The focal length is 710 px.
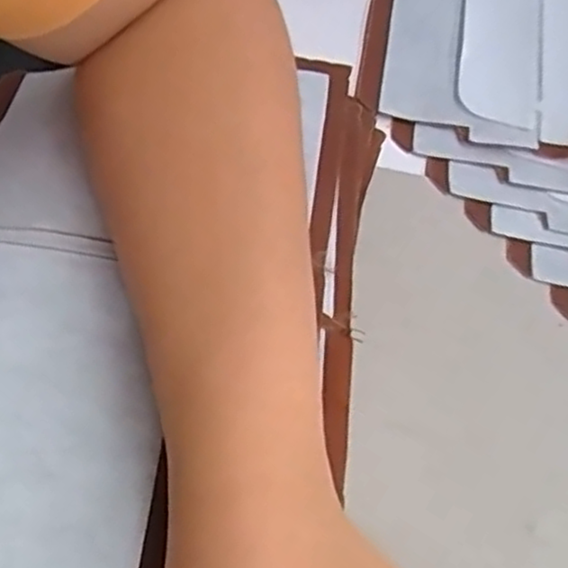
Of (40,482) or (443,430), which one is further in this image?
(443,430)

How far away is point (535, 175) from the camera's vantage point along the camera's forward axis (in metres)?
0.32

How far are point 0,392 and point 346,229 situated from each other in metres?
0.15

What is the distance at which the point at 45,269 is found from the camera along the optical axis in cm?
26.2

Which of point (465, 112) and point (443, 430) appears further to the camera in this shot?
point (465, 112)

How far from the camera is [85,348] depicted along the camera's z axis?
0.25 metres

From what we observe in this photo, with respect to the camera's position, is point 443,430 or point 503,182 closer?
point 443,430

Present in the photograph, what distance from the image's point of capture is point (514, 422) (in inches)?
10.83

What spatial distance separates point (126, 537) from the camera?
0.743 feet

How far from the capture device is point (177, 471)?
0.21 m

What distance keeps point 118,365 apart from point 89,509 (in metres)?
0.05

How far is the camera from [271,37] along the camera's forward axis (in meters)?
0.27

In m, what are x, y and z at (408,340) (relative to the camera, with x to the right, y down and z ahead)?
(0.049, 0.022, 0.289)

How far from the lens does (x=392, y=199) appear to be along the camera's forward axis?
31.5 centimetres

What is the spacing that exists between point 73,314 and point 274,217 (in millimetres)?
81

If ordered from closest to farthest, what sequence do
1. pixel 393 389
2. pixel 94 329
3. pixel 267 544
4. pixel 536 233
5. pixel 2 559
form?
1. pixel 267 544
2. pixel 2 559
3. pixel 94 329
4. pixel 393 389
5. pixel 536 233

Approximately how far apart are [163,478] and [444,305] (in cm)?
13.6

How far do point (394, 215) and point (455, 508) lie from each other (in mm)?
121

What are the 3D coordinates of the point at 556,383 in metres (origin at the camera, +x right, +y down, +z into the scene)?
(0.104, 0.037, 0.282)

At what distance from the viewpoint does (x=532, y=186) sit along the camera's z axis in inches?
12.62

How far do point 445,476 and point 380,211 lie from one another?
0.369ft

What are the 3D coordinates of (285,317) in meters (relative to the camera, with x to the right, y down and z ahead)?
(0.000, 0.010, 0.230)

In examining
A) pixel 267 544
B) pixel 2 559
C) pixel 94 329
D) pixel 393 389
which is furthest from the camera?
pixel 393 389
